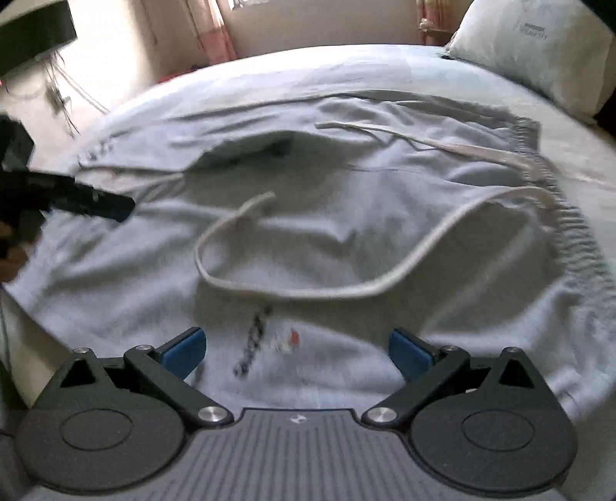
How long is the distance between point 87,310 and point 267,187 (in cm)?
19.4

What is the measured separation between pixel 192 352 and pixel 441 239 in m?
0.15

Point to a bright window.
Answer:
[251,2]

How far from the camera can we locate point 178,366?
0.327 ft

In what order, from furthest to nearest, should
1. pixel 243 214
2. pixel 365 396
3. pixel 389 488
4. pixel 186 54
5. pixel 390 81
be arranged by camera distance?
pixel 186 54 → pixel 390 81 → pixel 243 214 → pixel 365 396 → pixel 389 488

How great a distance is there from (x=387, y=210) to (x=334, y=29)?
2.40 m

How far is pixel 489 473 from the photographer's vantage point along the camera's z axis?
33 millimetres

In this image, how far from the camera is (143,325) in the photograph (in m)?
0.17

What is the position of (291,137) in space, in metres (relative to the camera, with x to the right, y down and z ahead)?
(-0.009, -0.120, 0.250)

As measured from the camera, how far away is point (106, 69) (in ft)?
4.69

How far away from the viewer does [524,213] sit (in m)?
0.15

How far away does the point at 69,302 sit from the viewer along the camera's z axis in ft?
0.68

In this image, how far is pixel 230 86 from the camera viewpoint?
2.088 feet

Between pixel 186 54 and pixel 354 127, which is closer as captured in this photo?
pixel 354 127

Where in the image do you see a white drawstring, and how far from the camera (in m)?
[309, 293], 0.167 m

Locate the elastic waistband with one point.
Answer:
(573, 231)

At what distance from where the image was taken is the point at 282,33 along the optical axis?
1.84m

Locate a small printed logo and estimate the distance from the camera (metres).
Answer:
[265, 336], 0.155 metres

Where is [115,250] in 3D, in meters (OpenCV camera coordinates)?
(-0.184, -0.014, 0.241)

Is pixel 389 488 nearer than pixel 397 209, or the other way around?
pixel 389 488

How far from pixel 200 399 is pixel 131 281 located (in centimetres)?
18.4
